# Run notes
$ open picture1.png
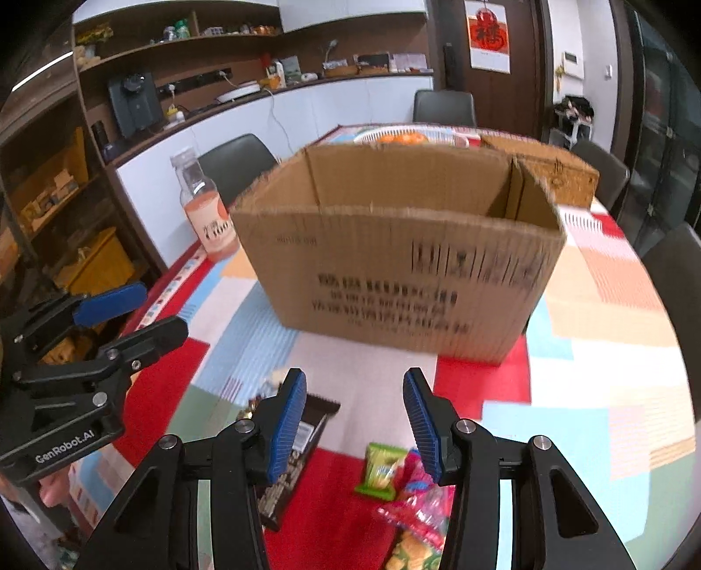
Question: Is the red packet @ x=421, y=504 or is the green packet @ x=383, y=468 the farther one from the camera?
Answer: The green packet.

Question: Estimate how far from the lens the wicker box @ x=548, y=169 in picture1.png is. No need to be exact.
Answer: 375mm.

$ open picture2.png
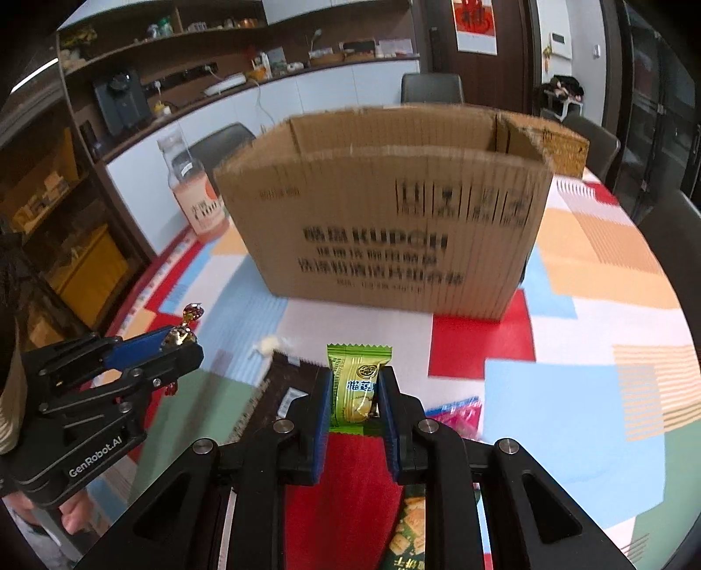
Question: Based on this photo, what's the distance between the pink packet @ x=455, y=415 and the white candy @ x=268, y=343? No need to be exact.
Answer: 172mm.

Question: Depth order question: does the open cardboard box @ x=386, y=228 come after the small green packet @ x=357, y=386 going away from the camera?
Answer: Yes.

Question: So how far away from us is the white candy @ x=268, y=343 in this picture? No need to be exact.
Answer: 240mm.

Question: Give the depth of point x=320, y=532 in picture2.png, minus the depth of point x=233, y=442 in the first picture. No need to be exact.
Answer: 73mm.

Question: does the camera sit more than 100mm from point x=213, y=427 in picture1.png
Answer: Yes.

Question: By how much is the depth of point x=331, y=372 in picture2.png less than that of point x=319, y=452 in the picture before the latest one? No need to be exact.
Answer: 90mm.

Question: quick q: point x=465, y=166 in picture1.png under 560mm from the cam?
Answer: Yes.

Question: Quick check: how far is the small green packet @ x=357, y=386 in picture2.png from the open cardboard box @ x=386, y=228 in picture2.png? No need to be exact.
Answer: 107mm.

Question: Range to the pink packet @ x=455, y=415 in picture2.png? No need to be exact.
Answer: 176mm.

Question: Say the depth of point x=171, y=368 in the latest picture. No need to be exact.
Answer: 117mm.

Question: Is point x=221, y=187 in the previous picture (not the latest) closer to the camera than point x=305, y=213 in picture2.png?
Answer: No.

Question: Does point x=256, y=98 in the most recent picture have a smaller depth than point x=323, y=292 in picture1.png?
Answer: No.

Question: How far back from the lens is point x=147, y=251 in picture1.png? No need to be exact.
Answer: 865mm.

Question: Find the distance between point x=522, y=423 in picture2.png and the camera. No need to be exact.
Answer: 165mm.

